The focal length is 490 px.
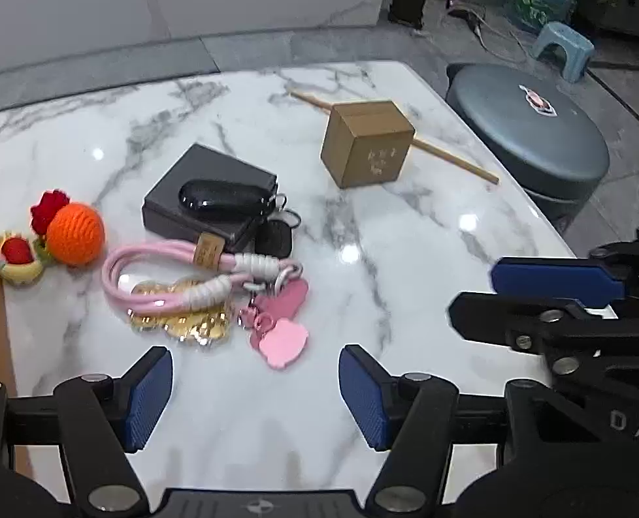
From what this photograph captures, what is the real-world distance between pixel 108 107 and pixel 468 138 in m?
0.370

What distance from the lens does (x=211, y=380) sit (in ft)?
0.936

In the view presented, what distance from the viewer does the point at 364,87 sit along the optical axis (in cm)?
51.9

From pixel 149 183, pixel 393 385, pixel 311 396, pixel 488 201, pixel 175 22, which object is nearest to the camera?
pixel 393 385

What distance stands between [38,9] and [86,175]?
995mm

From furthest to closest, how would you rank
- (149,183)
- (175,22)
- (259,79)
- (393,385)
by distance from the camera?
(175,22)
(259,79)
(149,183)
(393,385)

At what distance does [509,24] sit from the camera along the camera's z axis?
6.100 ft

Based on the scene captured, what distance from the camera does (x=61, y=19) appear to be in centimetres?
104.2

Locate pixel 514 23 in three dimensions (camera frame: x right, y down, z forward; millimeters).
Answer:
(897, -1024, 1874)

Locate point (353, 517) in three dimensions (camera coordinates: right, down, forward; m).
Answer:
(0.005, 0.034, 0.057)

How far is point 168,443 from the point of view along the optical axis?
0.255 m

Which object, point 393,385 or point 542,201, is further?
point 542,201

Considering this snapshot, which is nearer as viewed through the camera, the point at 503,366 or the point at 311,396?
the point at 311,396

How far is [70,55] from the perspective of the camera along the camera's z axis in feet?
3.719

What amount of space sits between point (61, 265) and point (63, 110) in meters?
0.190

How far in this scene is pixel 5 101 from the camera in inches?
39.09

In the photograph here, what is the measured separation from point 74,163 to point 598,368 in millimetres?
398

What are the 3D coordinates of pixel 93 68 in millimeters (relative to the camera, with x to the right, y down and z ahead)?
(-591, -509, 1126)

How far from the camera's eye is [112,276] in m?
0.308

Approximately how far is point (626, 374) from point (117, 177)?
0.373 meters

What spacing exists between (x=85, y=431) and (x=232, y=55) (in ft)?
4.384

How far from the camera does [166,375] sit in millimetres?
130
